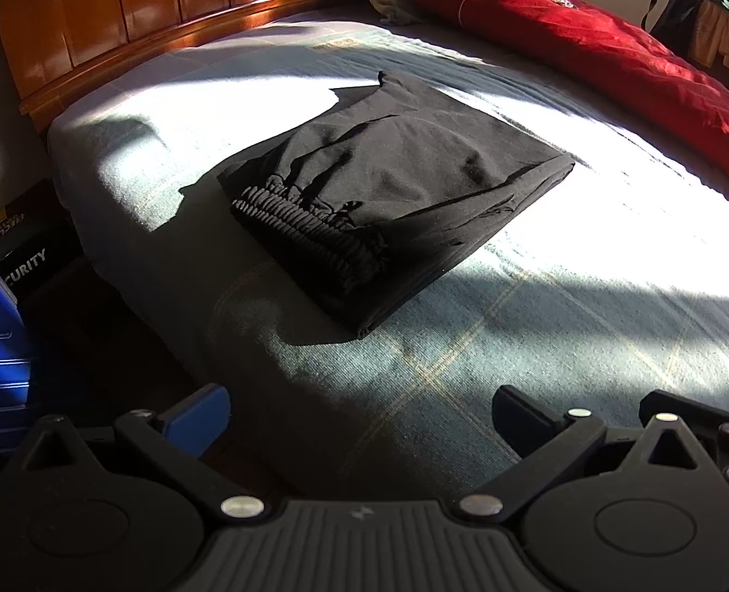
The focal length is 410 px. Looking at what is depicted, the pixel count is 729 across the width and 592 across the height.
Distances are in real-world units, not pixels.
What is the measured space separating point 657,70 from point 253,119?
2.590ft

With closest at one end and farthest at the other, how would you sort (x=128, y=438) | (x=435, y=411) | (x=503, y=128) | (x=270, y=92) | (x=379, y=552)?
1. (x=379, y=552)
2. (x=128, y=438)
3. (x=435, y=411)
4. (x=503, y=128)
5. (x=270, y=92)

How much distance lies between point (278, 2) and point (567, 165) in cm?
80.3

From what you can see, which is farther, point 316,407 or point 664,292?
point 664,292

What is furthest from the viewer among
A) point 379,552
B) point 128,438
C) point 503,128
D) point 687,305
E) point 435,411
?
point 503,128

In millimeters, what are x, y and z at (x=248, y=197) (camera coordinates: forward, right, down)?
(312, -94, -79)

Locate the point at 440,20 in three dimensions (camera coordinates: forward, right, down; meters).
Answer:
(0.813, 0.187, -0.670)

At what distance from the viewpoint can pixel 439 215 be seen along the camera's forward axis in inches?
11.54

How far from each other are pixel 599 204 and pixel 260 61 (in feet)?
1.86

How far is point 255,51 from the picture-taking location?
0.63 metres

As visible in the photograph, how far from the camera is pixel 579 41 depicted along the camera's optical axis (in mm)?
614

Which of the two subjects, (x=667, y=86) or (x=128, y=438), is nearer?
(x=128, y=438)

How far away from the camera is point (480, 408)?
256mm

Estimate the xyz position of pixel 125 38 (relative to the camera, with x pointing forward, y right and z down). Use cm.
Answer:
(57.5, -47.1, -50.7)

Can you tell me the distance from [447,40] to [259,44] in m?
0.40

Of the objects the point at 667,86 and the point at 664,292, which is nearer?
the point at 664,292

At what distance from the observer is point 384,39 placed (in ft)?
2.33

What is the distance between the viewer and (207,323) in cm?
31.5

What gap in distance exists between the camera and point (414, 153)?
14.44 inches

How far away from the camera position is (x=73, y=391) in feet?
1.71

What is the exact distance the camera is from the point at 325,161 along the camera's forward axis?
0.33m

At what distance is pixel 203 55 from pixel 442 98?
465mm

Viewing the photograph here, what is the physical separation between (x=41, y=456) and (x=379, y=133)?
35.7 cm
